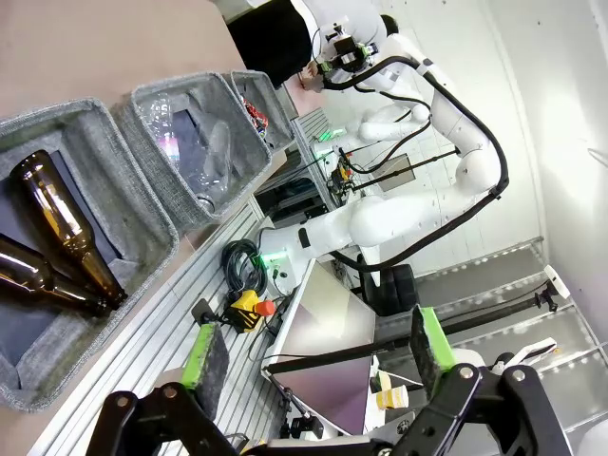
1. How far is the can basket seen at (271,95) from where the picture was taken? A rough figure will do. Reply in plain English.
Close to 0.9 meters.
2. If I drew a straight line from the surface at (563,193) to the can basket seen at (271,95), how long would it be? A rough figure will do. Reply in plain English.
Straight line: 2.9 meters.
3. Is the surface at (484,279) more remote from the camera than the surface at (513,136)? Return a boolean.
True
